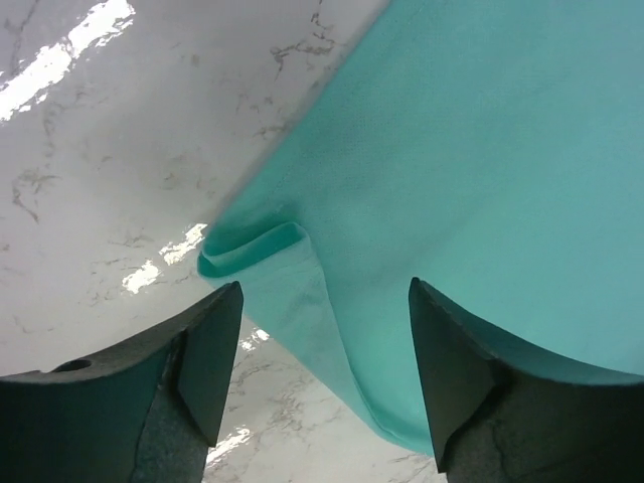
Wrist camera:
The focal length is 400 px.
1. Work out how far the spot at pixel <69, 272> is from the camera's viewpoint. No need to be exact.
16cm
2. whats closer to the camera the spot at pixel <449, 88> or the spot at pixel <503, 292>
The spot at pixel <449, 88>
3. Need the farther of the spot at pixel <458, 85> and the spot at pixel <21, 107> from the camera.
The spot at pixel <458, 85>
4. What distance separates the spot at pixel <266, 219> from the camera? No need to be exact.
18cm
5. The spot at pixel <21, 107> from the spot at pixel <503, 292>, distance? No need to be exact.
26cm
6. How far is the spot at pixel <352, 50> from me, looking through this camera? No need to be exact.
15cm
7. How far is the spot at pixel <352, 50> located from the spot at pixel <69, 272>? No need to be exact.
15cm
